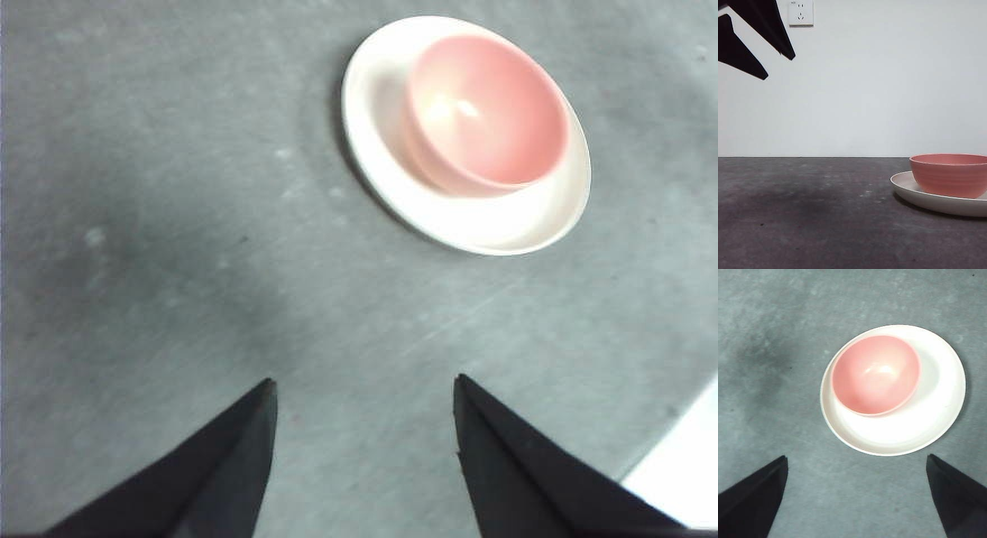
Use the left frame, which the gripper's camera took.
The horizontal and vertical correction to target the bowl at [483, 112] is 9 centimetres right and 5 centimetres up.
The approach depth from the fingertips to the bowl at [483, 112] is about 32 centimetres.
